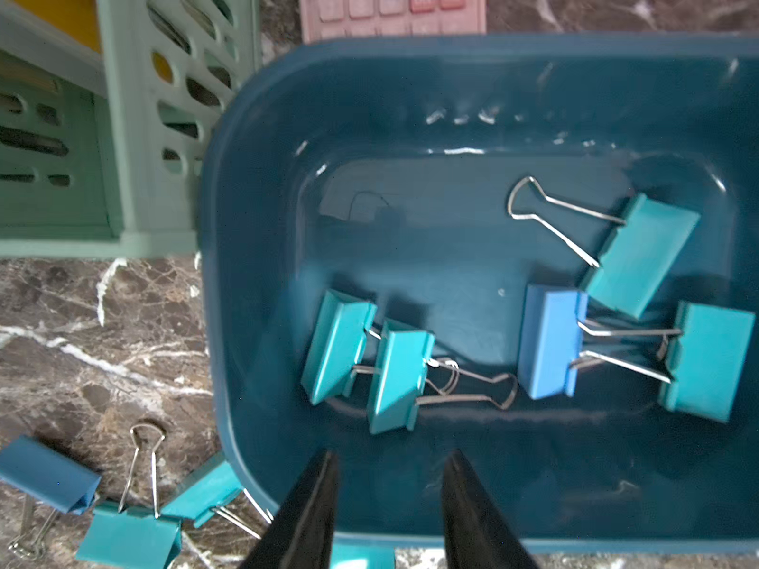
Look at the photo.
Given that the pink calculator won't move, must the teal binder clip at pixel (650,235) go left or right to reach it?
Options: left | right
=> left
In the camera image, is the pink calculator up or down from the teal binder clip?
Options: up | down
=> up
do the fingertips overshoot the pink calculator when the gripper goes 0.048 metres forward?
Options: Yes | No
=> No
